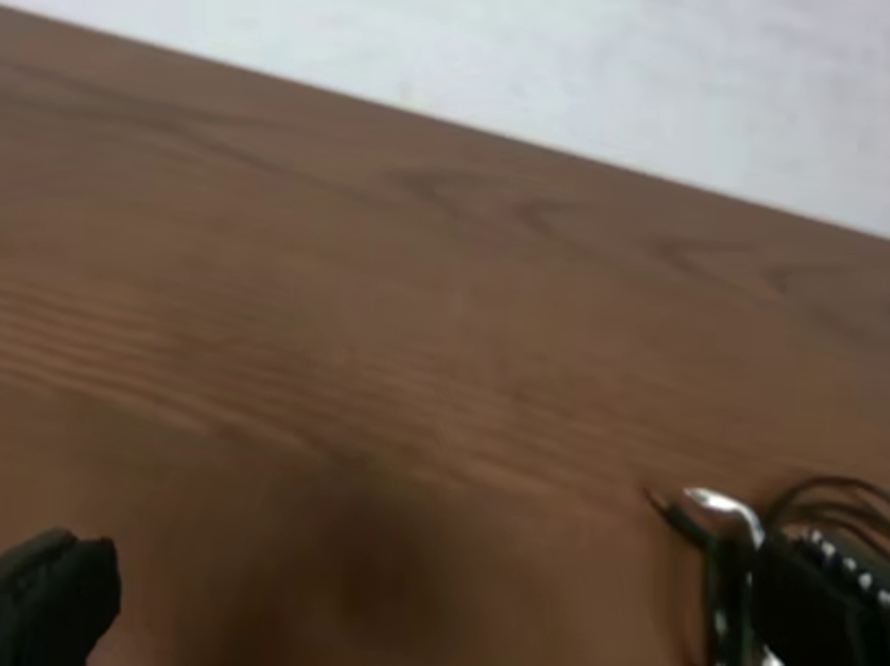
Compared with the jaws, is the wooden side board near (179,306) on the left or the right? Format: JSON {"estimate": "left"}
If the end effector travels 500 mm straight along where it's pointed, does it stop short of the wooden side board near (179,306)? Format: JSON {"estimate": false}
